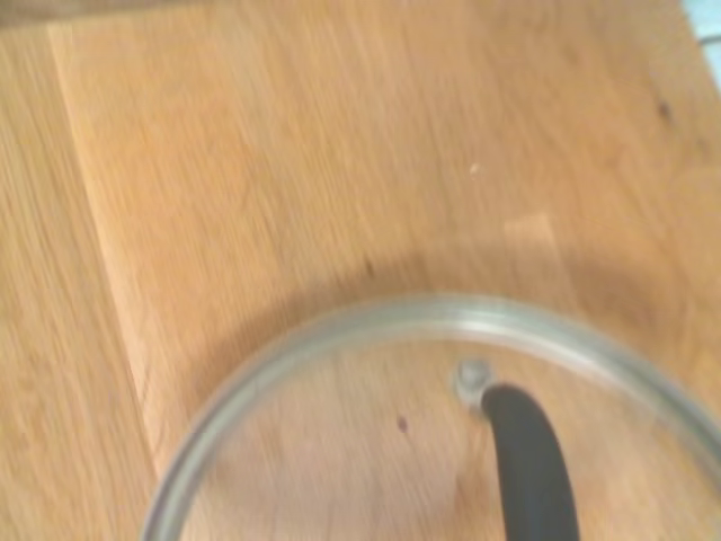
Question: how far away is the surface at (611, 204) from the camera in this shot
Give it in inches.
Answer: approx. 11.0in

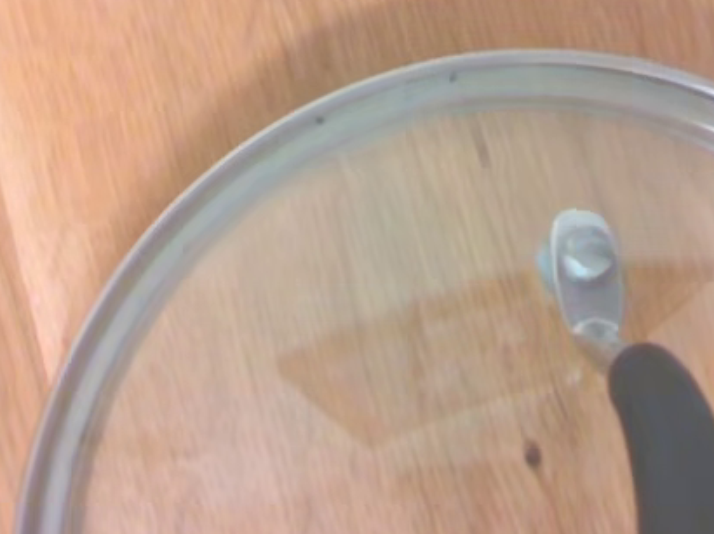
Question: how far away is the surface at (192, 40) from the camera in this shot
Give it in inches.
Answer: approx. 7.8in

